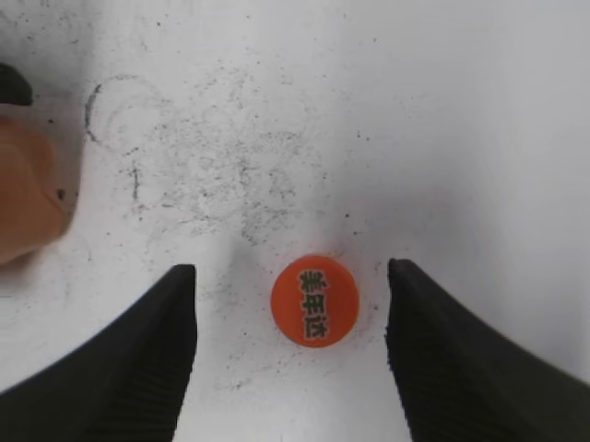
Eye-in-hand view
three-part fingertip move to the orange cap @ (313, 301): Right by 1 cm, down by 1 cm, forward by 2 cm
